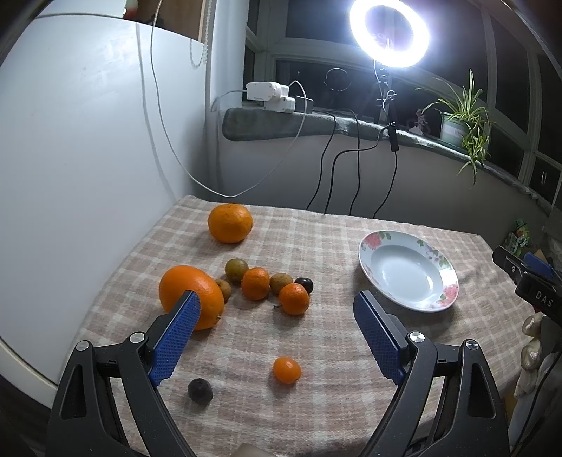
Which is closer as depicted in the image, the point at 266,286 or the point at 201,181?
the point at 266,286

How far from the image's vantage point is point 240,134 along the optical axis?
1.684 ft

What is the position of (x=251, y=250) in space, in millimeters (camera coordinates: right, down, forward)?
(-40, 27, 337)

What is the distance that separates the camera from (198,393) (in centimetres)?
13.8

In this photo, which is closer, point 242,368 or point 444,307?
point 242,368

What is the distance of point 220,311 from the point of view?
8.27 inches

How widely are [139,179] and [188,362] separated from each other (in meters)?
0.30

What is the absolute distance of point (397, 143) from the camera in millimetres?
443

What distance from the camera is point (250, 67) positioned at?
0.92 m

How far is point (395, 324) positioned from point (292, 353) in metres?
0.15

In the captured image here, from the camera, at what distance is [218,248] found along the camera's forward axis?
1.105ft

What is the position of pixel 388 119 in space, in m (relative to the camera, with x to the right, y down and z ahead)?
(0.291, -0.299, 0.454)

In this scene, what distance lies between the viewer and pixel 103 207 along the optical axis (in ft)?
0.78

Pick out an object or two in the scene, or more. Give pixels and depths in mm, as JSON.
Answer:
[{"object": "plate", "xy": [407, 270], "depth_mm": 301}]

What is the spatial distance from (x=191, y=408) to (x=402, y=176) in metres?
0.65

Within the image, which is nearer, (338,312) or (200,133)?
(338,312)

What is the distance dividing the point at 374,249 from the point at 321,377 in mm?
217

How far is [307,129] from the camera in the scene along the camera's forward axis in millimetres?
486
